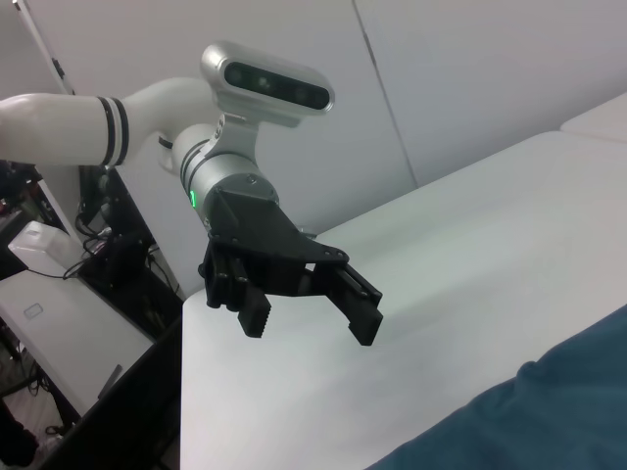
- Taking depth into account, what's the distance between the spot at pixel (534, 360) and the spot at pixel (571, 312)?
1. 27 centimeters
2. 6 centimeters
3. 3 centimeters
4. 13 centimeters
- 2
- Length of the straight line joining the spot at pixel (73, 53) and the spot at pixel (75, 440)?
1. 49 centimeters
2. 106 centimeters
3. 226 centimeters
- 1
- For the spot at pixel (571, 312) and the spot at pixel (73, 53), which is farther from the camera?
1. the spot at pixel (571, 312)
2. the spot at pixel (73, 53)
- 2
- How far back from the lens is the spot at pixel (75, 440)?
1. 146 centimeters
2. 579 centimeters
3. 291 centimeters
4. 73 centimeters
- 4
- i need the depth for the spot at pixel (534, 360)
1. 44 centimeters
2. 26 centimeters
3. 77 centimeters
- 1
